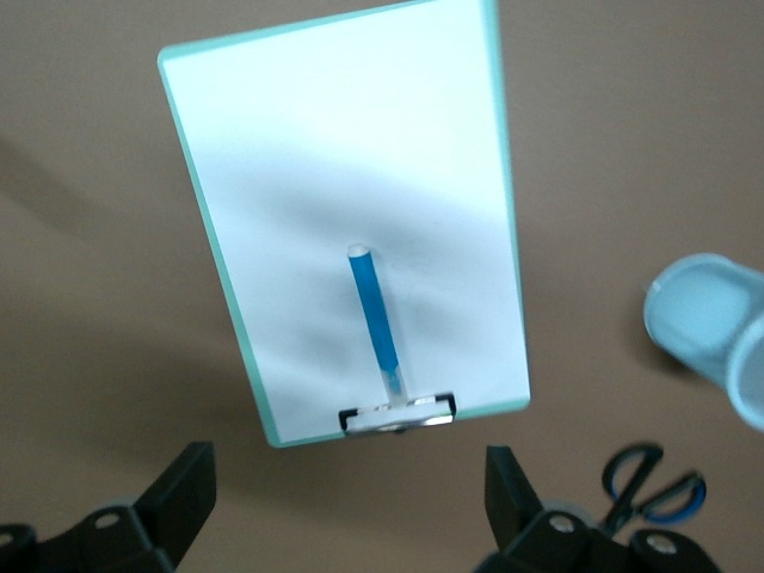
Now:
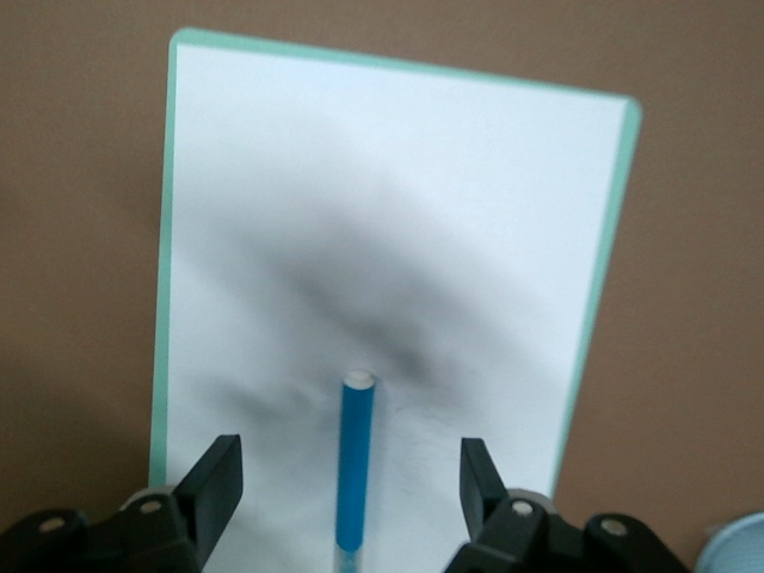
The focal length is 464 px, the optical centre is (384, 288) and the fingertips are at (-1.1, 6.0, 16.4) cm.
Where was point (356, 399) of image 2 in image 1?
[360, 264]
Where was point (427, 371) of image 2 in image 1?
[403, 233]
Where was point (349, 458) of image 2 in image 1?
[369, 306]
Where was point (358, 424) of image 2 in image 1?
[367, 281]
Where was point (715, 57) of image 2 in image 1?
out of view
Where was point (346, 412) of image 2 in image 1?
[356, 275]
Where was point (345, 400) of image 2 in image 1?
[353, 267]
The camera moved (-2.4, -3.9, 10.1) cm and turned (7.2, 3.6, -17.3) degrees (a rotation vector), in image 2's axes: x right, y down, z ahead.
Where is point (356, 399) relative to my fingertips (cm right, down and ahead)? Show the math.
Match in image 1: (360, 264)
Lens distortion: small
With the camera's turn undone = (360, 264) rotated by (-7.2, -3.6, 17.3) degrees = (331, 311)
Disparity in y = 311 - 399 = -88 px
Pixels from centre = 311 - 288 = 23 px
Depth = (focal length * move down - pixels from centre * move ahead) / disparity = (464 * (-3.9) - 23 * 10.1) / (-88) = (-1809.6 - 232.3) / (-88) = -2041.9 / (-88) = 23.2 cm
Right of the camera = (x - centre x) * depth / focal length = (356 - 384) * 23.2 / 464 = -1.4 cm
Down from the camera = (y - centre y) * depth / focal length = (399 - 288) * 23.2 / 464 = 5.5 cm
Offset = (right, down, depth) - fingertips = (-1.4, 5.5, 23.2) - (-1.1, 6.0, 16.4) = (-0.3, -0.5, 6.8) cm
Between the fingers? no
